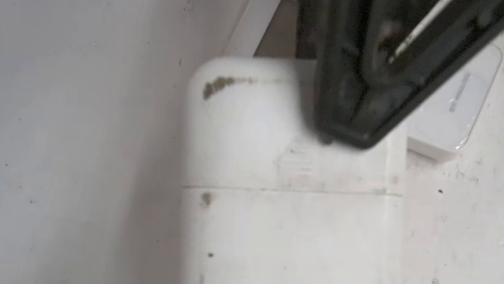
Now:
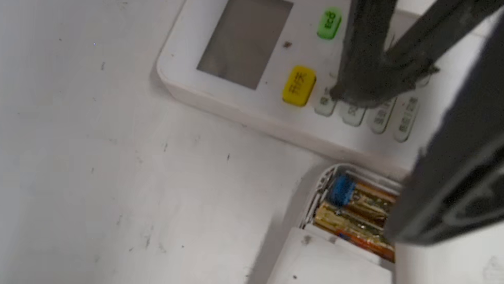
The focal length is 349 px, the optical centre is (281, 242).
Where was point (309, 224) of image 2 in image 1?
moved
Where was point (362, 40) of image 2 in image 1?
moved
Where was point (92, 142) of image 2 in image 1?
[173, 117]
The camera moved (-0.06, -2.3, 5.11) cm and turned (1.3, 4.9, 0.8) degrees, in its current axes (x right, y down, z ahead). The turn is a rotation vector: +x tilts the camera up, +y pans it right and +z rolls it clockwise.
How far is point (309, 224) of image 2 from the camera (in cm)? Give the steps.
Same point in image 1: it moved, so can't triangulate
Depth ≈ 11.9 cm
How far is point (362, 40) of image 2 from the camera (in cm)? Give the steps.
Same point in image 1: it moved, so can't triangulate
Depth ≈ 8.8 cm
